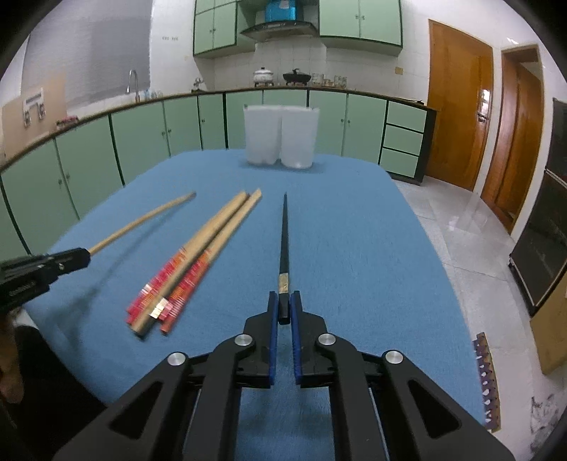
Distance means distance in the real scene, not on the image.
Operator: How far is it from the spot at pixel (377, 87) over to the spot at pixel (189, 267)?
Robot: 258.0 cm
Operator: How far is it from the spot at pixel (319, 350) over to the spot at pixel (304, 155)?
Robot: 40.1 cm
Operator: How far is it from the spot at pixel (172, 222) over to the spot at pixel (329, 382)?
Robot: 26.8 cm
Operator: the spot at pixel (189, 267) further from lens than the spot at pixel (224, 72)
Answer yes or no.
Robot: no
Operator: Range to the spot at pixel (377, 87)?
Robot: 177.3 cm
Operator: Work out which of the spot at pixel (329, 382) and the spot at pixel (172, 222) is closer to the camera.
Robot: the spot at pixel (329, 382)
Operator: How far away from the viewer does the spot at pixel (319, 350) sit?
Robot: 7.3 cm
